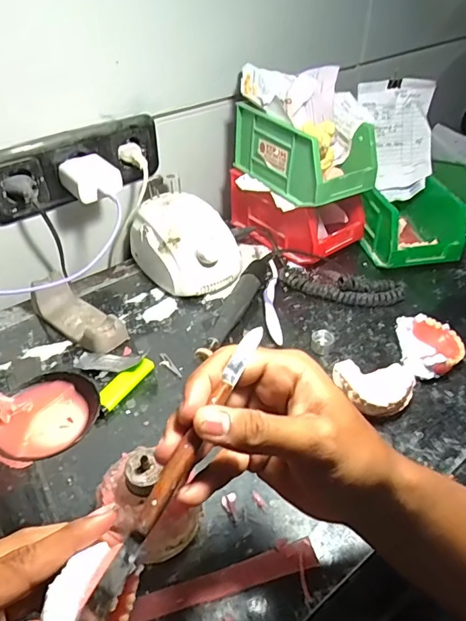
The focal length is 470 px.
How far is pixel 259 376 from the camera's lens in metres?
0.28

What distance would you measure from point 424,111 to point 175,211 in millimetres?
364

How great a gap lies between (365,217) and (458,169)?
36.3cm

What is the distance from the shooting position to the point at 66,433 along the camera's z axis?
1.041ft

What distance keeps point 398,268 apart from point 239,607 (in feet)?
1.42

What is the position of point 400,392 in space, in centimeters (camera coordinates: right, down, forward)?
(15.3, 7.5, 43.2)

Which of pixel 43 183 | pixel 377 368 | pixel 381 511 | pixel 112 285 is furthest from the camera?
pixel 112 285

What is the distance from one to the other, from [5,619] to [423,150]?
0.67m

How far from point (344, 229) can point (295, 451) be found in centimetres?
43.6

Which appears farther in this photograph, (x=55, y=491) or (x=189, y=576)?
(x=55, y=491)

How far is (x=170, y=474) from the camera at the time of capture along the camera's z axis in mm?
237

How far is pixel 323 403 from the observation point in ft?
0.87

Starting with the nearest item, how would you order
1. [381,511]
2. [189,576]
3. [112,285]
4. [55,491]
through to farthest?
[381,511] < [189,576] < [55,491] < [112,285]

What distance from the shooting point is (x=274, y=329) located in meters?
0.52

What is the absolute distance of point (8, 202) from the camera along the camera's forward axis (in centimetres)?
52.1

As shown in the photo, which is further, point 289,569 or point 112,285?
point 112,285

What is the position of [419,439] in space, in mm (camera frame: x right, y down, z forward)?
(167, 115, 425)

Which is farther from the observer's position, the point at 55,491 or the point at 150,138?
the point at 150,138

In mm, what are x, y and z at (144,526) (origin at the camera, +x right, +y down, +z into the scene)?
(-42, 102, 224)

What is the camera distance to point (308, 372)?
0.911 ft

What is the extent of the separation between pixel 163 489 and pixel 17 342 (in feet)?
1.17

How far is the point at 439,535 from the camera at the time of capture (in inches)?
11.03

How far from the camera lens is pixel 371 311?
0.56 meters
